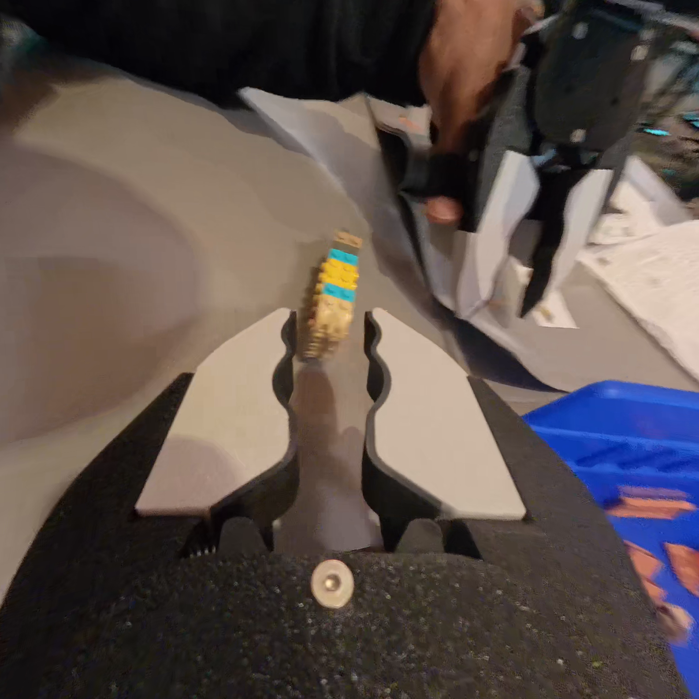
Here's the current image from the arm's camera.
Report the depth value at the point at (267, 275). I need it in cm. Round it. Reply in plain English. By my estimate, the point at (267, 275) is 22 cm from the camera.
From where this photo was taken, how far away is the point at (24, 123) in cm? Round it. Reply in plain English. The distance between the lens and the point at (24, 123) is 21 cm.
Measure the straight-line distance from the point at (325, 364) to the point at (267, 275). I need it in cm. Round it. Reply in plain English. The actual distance between the point at (325, 364) and the point at (267, 275) is close to 7 cm.
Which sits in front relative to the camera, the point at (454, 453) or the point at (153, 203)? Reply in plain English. Between the point at (454, 453) and the point at (153, 203), the one more in the foreground is the point at (454, 453).
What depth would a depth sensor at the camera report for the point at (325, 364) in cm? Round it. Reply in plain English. The estimated depth of the point at (325, 364) from the camera is 20 cm.
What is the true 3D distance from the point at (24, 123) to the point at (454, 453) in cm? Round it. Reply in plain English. The distance separating the point at (24, 123) and the point at (454, 453) is roughly 31 cm.
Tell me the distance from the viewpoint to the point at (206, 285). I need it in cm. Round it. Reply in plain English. The point at (206, 285) has a depth from the camera of 20 cm.
